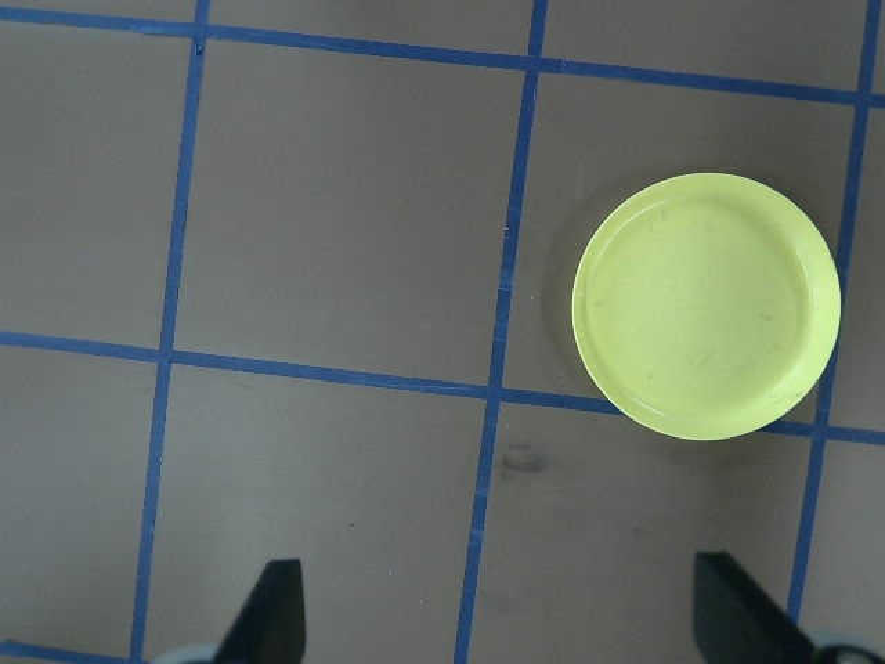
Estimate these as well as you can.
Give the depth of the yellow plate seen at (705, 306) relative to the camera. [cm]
45.7cm.
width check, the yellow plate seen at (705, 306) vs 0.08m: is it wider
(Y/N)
Y.
